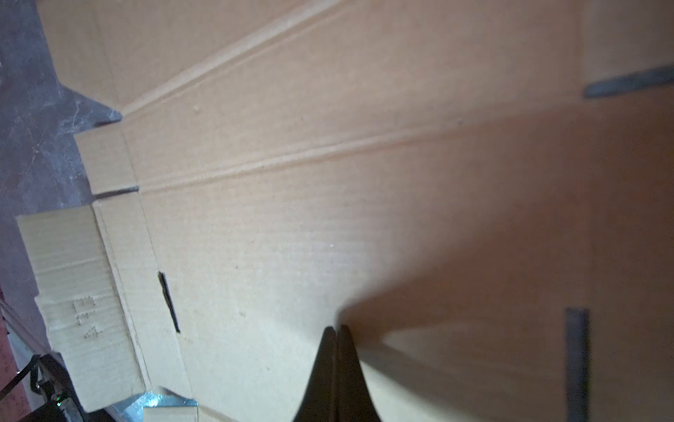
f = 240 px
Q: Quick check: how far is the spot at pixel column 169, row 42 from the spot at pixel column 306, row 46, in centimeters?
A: That's roughly 7.1 cm.
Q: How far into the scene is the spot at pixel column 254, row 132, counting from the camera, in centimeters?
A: 9.4 cm.
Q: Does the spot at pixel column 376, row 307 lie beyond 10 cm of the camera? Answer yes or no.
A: no
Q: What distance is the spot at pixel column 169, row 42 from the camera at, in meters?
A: Depth: 0.104 m.
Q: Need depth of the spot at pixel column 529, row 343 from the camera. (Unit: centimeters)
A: The depth is 6.7 cm.
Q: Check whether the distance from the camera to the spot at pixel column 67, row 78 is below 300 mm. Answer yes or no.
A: yes
